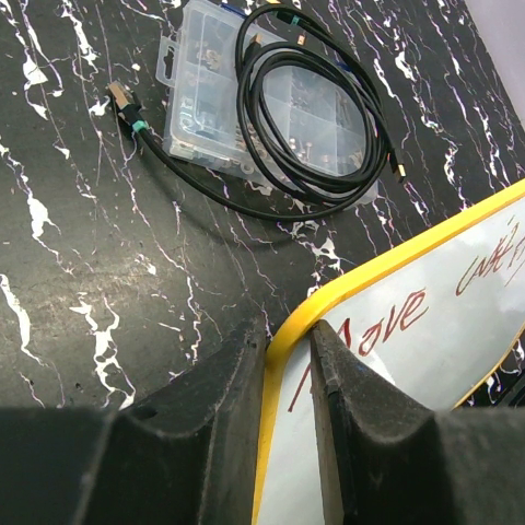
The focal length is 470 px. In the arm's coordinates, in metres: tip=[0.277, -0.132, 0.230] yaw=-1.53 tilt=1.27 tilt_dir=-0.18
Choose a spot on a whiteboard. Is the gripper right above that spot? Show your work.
Whiteboard: at (429, 311)
Going straight down, the gripper lands at: (285, 323)
Gap right in the image ≈ 0.089 m
Gap up in the image ≈ 0.019 m
Image right, in the arm's axes = (cos(yaw), sin(yaw)) = (cos(-1.53), sin(-1.53)) = (0.041, -0.999)
Image up, in the arm's axes = (-sin(yaw), cos(yaw)) = (0.999, 0.041)
Move = gap right × image right + gap up × image up = 0.089 × (0.041, -0.999) + 0.019 × (0.999, 0.041) = (0.023, -0.088) m
Target = tip + move = (0.277, -0.132) + (0.023, -0.088) = (0.300, -0.220) m
Distance to move = √(0.023² + (-0.088)²) = 0.091 m
Lined up (within 0.02 m)? 0.091 ≥ 0.02, so no
